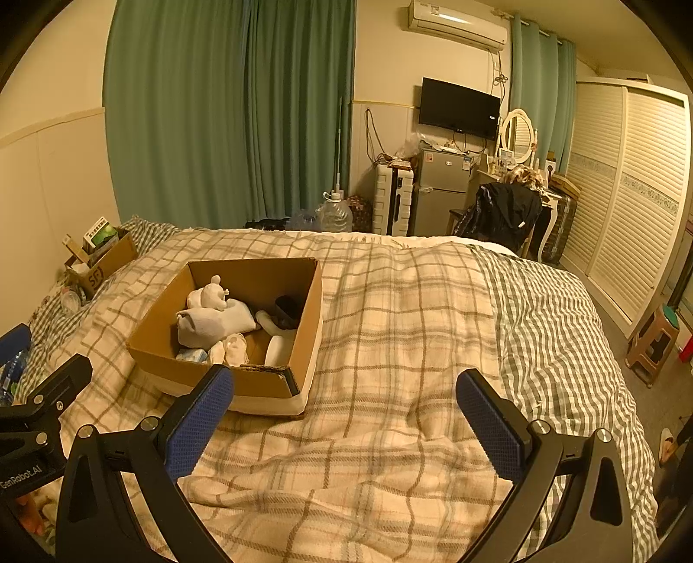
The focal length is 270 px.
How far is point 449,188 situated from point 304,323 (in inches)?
74.67

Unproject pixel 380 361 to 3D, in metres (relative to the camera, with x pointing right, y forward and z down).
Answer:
(0.047, 0.345, 0.101)

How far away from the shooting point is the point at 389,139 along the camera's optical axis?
1891mm

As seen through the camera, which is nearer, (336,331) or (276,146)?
(336,331)

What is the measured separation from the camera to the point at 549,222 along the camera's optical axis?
67.31 inches

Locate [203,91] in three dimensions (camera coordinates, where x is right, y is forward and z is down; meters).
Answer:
(-0.799, 1.021, -1.106)

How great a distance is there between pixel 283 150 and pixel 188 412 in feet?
7.062

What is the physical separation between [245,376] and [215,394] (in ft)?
0.528

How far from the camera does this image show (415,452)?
0.749ft

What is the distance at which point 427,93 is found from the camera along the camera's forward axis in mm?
1610

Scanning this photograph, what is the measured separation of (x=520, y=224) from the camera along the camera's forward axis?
3.759 ft

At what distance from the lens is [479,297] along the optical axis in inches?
16.29

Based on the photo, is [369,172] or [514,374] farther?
[369,172]

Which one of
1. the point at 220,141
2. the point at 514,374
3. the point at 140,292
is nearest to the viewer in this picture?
the point at 514,374

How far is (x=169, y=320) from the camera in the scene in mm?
318

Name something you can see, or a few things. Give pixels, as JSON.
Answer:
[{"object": "stool", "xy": [652, 342]}]

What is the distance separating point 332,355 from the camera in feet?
1.204

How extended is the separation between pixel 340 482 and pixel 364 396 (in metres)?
0.118
